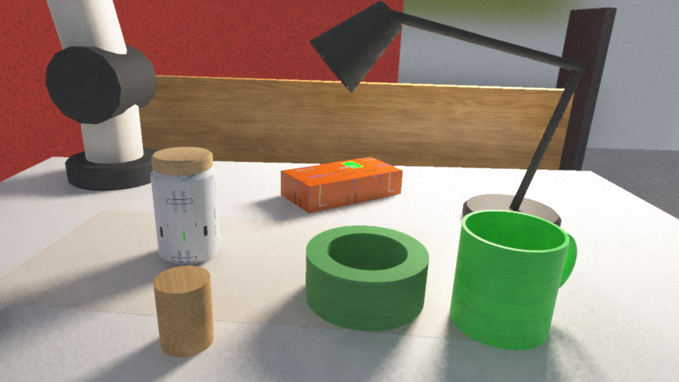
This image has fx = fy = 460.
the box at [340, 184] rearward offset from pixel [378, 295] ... 27.0cm.
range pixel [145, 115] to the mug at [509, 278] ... 84.3cm.
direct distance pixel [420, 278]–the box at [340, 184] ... 27.4cm.
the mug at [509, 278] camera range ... 35.8cm.
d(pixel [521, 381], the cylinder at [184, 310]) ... 25.7cm.
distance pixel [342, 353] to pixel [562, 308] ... 22.4cm.
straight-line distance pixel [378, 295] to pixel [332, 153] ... 64.5cm.
